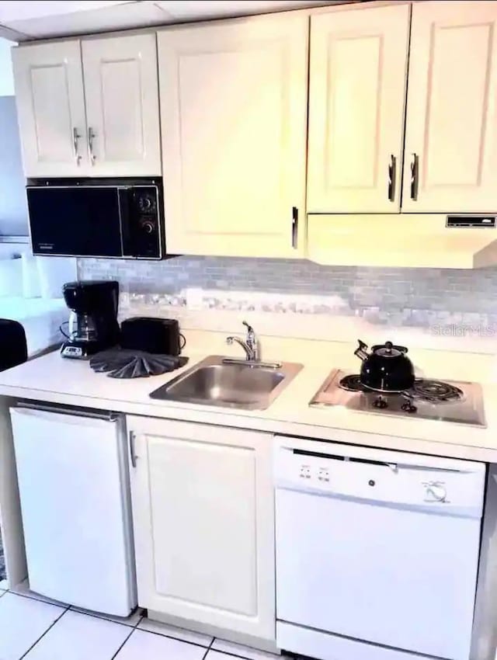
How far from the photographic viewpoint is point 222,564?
6.29 feet

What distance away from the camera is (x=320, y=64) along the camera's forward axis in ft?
5.80

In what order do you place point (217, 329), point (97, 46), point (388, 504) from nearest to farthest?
point (388, 504) < point (97, 46) < point (217, 329)

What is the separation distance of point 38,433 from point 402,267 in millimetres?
1416

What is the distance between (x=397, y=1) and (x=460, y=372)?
48.9 inches

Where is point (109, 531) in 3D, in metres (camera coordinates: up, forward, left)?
(-0.72, 2.03, 0.50)

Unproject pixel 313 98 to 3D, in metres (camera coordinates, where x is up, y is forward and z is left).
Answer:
(0.74, 1.80, -0.21)

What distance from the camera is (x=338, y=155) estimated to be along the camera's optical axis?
1815mm

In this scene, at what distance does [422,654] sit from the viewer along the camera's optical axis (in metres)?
1.73

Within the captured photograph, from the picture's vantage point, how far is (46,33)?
2.04m

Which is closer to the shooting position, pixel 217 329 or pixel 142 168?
pixel 142 168

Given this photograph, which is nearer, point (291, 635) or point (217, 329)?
point (291, 635)

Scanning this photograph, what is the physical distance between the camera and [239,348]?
2.39m

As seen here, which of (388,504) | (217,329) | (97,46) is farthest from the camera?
(217,329)

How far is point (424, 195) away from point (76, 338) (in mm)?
1482

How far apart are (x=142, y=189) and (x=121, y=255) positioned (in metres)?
0.26

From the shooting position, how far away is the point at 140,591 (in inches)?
81.8

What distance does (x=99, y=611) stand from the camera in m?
2.13

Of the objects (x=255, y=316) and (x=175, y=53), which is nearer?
(x=175, y=53)

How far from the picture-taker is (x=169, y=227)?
2.09 metres

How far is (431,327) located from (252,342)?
27.2 inches

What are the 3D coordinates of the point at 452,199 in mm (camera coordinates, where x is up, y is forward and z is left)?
(397, 1733, -622)

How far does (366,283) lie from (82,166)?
1.17 m
